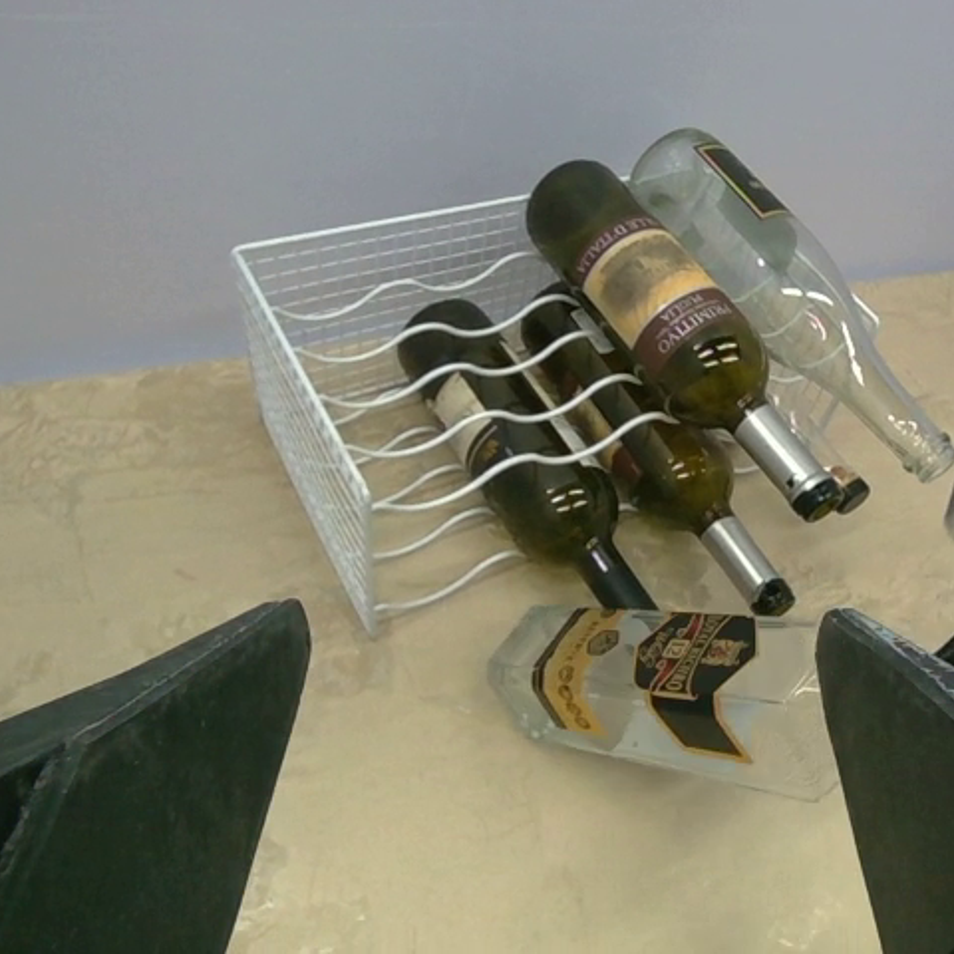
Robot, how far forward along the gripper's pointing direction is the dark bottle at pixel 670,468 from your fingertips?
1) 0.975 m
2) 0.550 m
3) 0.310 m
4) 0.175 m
3
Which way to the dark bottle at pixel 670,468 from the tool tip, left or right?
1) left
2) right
2
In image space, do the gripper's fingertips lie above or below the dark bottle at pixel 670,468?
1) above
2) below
2
